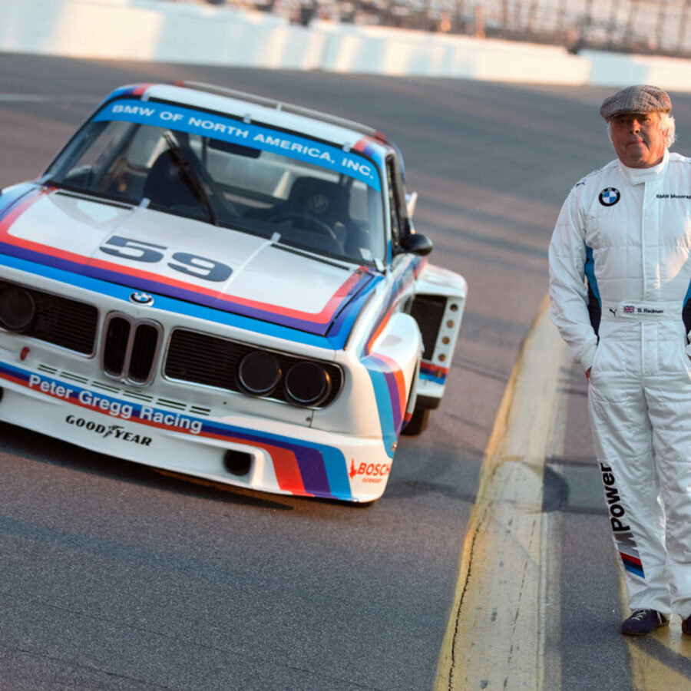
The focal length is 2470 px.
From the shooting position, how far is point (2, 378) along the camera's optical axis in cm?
1020

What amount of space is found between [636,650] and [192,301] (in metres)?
2.48

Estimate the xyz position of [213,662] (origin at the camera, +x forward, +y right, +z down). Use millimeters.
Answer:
(7383, -394, 949)

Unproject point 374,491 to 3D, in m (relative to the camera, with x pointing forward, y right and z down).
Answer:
(10.46, 0.12, 0.62)

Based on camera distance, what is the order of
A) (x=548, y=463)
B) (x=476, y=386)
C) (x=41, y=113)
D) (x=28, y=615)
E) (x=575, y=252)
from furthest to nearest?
1. (x=41, y=113)
2. (x=476, y=386)
3. (x=548, y=463)
4. (x=575, y=252)
5. (x=28, y=615)

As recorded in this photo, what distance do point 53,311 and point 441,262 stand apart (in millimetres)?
13651

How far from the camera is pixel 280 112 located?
13602 mm

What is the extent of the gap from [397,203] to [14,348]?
395cm

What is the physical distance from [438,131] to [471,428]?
106 feet

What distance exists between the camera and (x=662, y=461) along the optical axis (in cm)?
880

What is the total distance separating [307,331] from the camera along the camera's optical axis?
395 inches

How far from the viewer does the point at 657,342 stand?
28.3ft

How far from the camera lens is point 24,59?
43.0m

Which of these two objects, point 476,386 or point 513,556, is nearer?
point 513,556

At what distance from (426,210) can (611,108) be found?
813 inches

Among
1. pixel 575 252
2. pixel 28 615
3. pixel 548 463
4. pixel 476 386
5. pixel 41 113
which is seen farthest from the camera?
pixel 41 113

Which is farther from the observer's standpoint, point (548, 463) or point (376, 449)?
point (548, 463)

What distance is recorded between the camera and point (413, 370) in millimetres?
11062

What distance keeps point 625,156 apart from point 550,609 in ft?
5.82

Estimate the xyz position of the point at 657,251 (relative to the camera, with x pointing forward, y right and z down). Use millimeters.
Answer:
(8672, 1096, -330)

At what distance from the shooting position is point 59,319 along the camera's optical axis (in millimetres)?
10203

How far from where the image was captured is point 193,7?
58094 mm

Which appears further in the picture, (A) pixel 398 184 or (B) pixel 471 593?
(A) pixel 398 184
